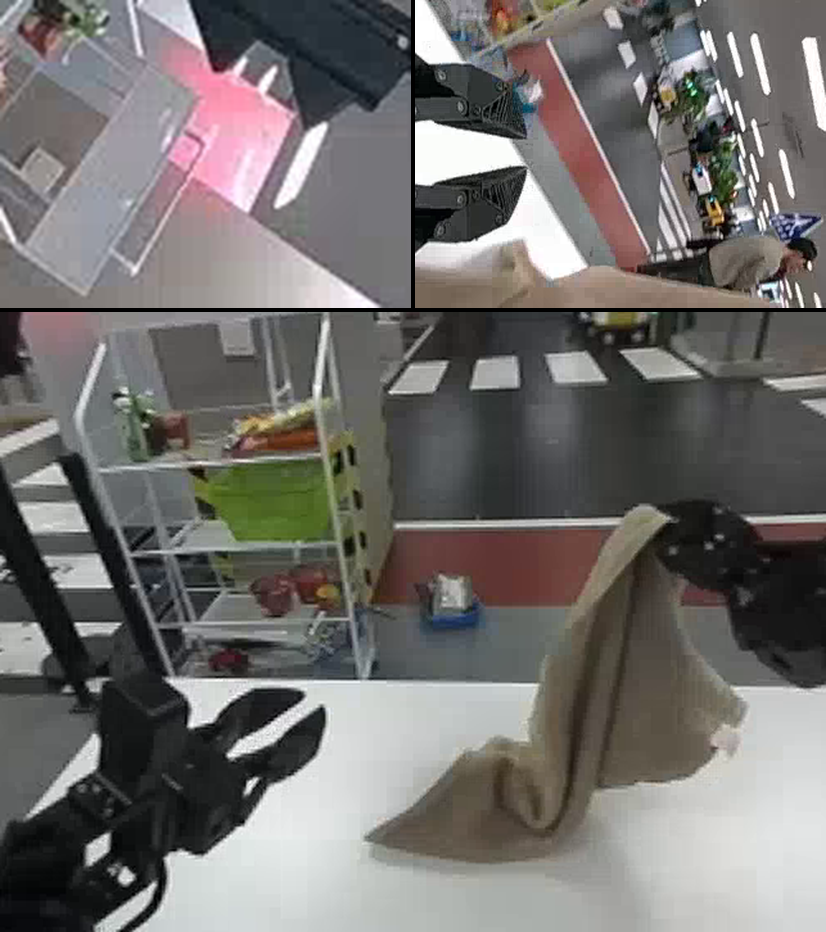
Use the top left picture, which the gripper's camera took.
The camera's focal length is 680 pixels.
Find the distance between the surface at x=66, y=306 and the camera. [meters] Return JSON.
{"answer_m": 2.0}
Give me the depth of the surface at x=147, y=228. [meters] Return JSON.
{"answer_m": 2.2}
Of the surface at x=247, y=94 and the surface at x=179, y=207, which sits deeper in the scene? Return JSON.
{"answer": "surface at x=247, y=94"}
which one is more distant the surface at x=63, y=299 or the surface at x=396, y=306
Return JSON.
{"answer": "surface at x=396, y=306"}
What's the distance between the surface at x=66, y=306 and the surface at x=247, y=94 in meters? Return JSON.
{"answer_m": 1.2}
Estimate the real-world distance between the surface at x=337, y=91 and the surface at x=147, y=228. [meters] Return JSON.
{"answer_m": 0.7}
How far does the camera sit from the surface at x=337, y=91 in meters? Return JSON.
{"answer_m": 2.2}
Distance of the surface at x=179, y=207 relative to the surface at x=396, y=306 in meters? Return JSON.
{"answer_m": 1.2}
